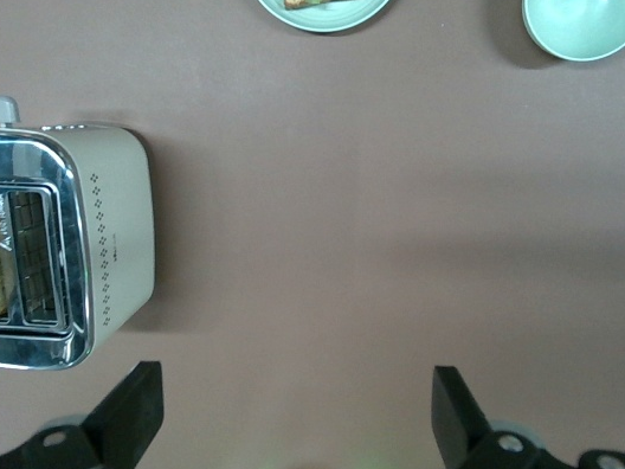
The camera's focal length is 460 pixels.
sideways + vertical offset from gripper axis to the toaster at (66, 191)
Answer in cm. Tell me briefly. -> It's 23.9 cm left and 6.3 cm up.
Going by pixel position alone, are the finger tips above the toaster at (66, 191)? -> No.
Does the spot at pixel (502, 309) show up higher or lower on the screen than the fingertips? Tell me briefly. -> The spot at pixel (502, 309) is higher in the picture.
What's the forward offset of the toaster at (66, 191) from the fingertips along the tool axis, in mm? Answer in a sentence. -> The forward offset of the toaster at (66, 191) from the gripper's fingertips along the gripper's axis is 278 mm.
